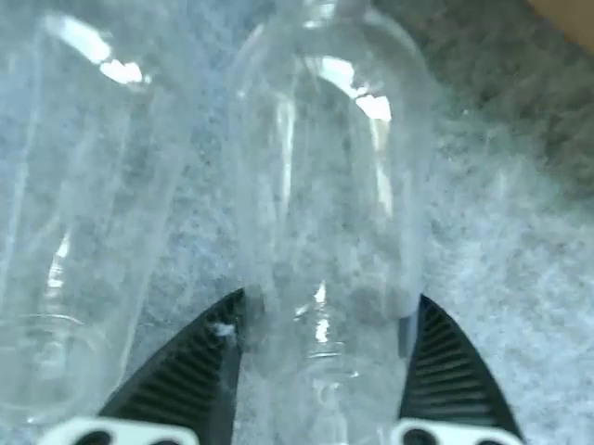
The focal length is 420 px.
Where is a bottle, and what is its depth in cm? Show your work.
Pixel: (330, 143)
Opposite edges: (238, 222), (423, 222)
Span in the image = 423 - 238 = 185 px
Physical span ≈ 5.2 cm
Depth = focal length · physical span / span in the image = 420 · 5.2 / 185 = 11.8 cm
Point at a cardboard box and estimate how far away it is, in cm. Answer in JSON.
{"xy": [572, 16], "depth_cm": 8.8}
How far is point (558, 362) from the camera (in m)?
0.13
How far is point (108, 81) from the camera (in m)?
0.11
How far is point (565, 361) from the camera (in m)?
0.13
